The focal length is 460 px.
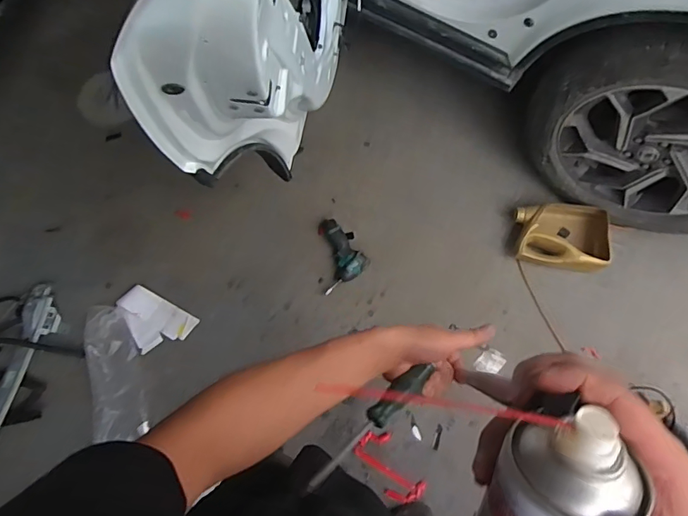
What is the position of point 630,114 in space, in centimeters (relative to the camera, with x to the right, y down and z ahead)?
(76.2, -38.2, 122.5)

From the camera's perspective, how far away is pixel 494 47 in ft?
4.410

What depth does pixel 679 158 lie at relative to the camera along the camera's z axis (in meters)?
1.259

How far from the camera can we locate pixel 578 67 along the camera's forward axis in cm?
119.5

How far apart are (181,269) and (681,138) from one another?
59.34 inches

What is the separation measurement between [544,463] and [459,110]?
1.642 m

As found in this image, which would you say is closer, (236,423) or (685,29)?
(236,423)

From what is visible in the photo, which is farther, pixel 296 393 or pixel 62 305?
pixel 62 305

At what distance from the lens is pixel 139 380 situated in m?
1.410

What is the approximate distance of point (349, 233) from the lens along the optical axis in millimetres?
1598

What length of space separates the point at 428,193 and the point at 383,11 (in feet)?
2.021

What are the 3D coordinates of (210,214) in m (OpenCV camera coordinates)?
(-0.461, -0.152, 1.589)

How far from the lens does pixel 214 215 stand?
1.583 meters

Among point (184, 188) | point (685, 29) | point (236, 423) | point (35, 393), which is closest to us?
point (236, 423)

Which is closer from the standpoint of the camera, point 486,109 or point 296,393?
point 296,393

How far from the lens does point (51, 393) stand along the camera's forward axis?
1.408 m

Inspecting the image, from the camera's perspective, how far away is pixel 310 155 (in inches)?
62.47

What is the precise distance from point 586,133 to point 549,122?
0.361 feet

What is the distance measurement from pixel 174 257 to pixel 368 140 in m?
0.777

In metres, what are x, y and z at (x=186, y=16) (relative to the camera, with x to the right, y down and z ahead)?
(-0.145, -0.222, 0.425)

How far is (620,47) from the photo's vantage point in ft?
3.566

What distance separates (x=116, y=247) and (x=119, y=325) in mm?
289

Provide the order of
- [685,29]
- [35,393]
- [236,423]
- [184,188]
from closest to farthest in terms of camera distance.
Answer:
1. [236,423]
2. [685,29]
3. [35,393]
4. [184,188]
